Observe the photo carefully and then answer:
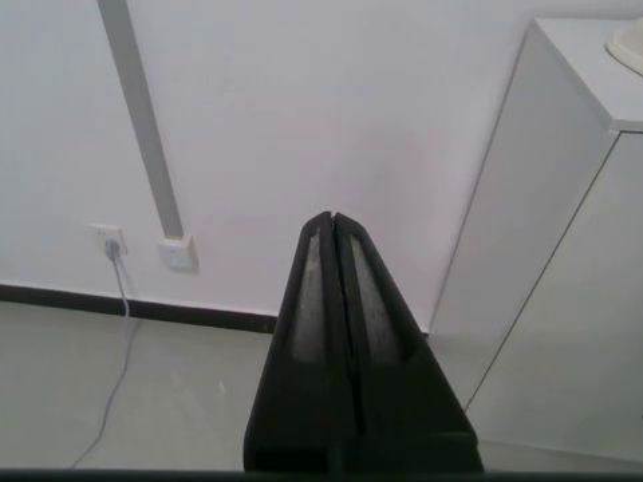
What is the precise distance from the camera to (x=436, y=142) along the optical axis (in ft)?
2.055

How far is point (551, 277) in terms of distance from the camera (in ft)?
1.486

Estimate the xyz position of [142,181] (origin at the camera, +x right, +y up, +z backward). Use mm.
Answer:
(-292, 98, -695)

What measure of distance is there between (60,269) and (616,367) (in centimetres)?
94.8

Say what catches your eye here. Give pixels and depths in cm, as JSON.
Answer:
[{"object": "cabinet", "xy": [540, 229], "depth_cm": 44.9}]

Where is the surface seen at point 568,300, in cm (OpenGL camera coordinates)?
(26.3, -6.3, -47.8)

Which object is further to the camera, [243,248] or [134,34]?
[243,248]

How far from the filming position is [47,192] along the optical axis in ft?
2.367

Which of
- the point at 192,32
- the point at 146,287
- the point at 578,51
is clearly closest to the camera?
the point at 578,51

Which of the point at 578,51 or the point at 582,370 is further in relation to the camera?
the point at 582,370

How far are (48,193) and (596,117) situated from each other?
0.780 m

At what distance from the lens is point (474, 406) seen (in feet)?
2.110

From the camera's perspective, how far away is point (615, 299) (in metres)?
0.475

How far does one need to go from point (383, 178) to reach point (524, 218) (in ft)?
0.766

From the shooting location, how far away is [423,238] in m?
0.738

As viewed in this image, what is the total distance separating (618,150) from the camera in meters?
0.355

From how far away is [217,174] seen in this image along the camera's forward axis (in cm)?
68.0

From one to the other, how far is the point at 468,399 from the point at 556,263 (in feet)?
0.947
